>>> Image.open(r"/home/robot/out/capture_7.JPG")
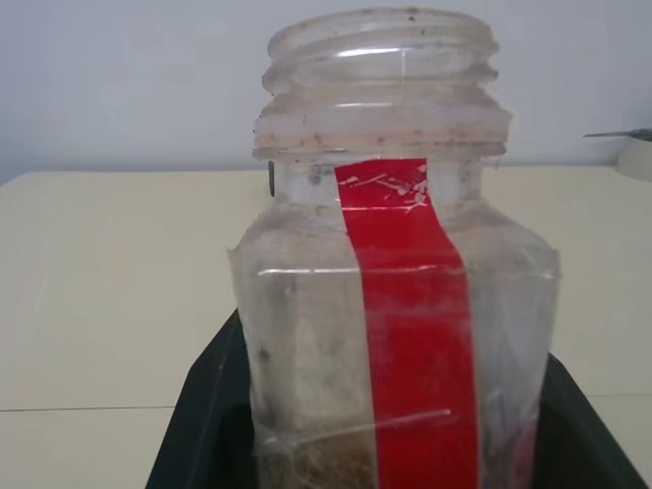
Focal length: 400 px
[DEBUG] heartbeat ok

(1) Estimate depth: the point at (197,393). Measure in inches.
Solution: 2.5 inches
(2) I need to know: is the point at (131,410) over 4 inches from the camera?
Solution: yes
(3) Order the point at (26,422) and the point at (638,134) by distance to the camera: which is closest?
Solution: the point at (26,422)
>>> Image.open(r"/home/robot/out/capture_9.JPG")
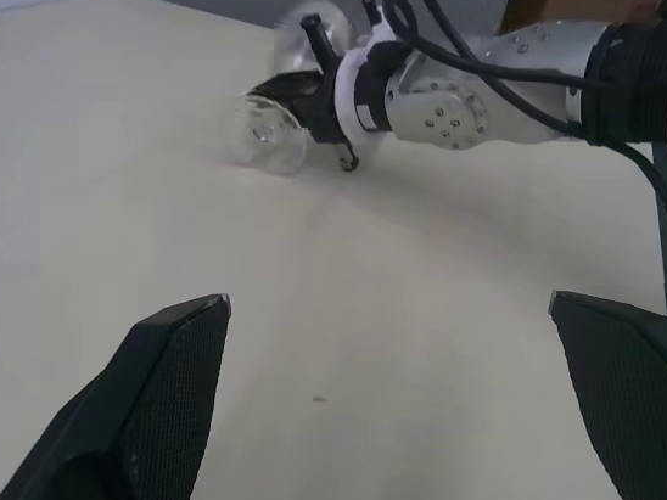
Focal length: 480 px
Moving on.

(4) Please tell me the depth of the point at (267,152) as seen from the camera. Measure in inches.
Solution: 15.3 inches
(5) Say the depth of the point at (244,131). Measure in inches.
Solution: 15.0 inches
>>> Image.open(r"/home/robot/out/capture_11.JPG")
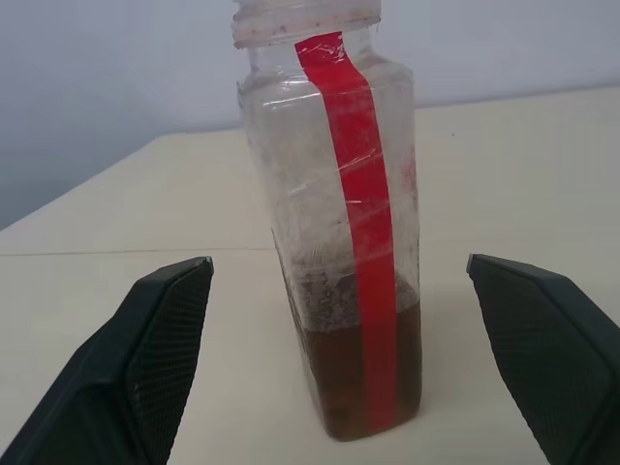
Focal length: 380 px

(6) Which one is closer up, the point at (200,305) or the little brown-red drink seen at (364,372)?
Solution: the point at (200,305)
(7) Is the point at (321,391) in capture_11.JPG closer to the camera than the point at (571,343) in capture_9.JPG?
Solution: no
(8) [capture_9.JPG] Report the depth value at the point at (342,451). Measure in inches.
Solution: 8.1 inches
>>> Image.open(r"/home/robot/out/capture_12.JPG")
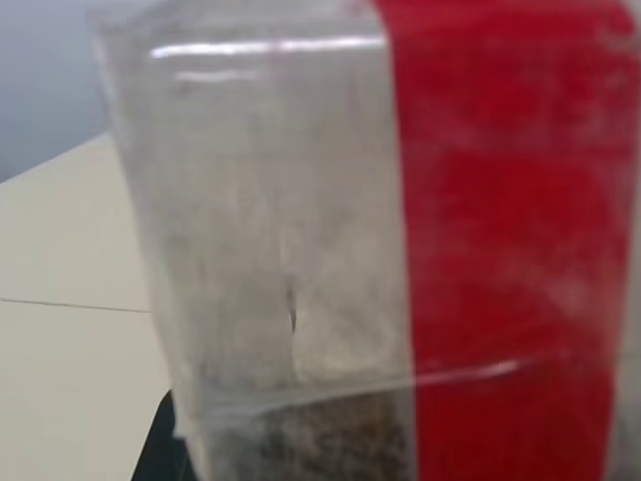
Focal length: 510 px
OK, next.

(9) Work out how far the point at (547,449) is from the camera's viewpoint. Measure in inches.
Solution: 2.7 inches
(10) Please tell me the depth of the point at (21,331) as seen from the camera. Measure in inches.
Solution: 9.4 inches
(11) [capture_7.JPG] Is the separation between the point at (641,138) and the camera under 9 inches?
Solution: no
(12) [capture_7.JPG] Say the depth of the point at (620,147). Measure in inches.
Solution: 21.8 inches
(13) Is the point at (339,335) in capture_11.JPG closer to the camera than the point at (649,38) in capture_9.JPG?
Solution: yes
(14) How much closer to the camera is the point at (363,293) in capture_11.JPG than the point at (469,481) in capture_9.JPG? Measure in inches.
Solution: 3.2 inches
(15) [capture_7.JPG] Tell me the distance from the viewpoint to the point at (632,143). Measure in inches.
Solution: 20.2 inches
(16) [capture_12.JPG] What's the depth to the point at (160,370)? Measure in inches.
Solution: 8.1 inches
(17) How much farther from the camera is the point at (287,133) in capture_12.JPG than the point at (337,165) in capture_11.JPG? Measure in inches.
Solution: 1.2 inches
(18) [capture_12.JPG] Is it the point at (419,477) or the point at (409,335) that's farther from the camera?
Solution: the point at (409,335)
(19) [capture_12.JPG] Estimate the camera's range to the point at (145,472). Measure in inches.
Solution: 2.7 inches
